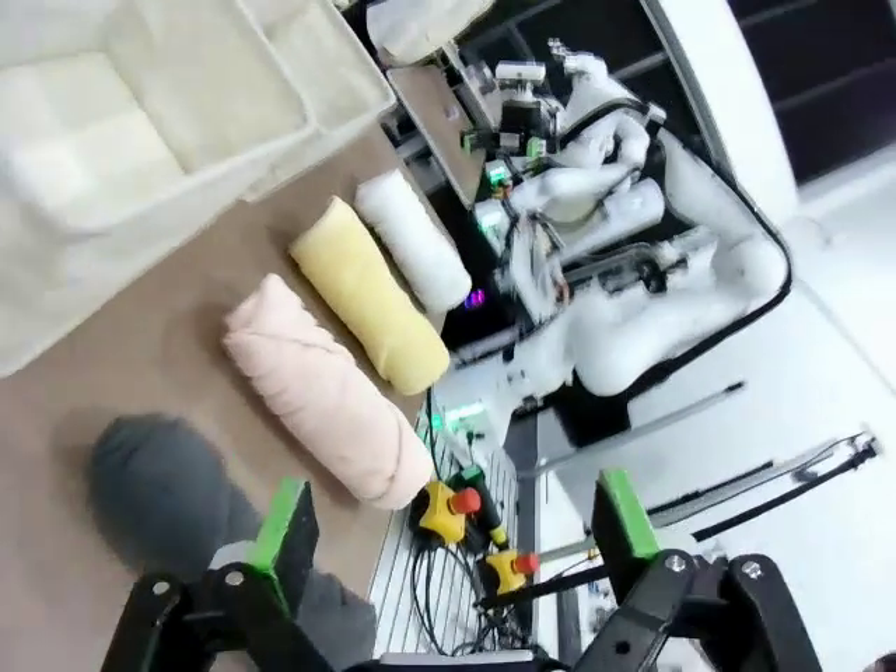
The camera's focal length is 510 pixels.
1. Tell me the actual length of the pale yellow towel seen at x=338, y=255. Measure in cm. Roughly is fine. Don't use digits.
Twenty-one centimetres
2. Do you think the pale yellow towel seen at x=338, y=255 or the cream-peach terry towel seen at x=310, y=381 is closer to the camera?
The cream-peach terry towel
3. Tell me the distance from the camera to the dark grey towel seen at x=170, y=507. Measure in cm. Roughly is fine. Don't use digits.
Twenty-one centimetres
4. Find the true width of the cream-peach terry towel seen at x=310, y=381. Measure in cm. Roughly is fine. Don't use digits.
Seven centimetres
5. What's the minimum gripper opening that fits around the pale yellow towel seen at x=338, y=255? Measure in cm. Roughly is fine. Don't use digits.
Seven centimetres
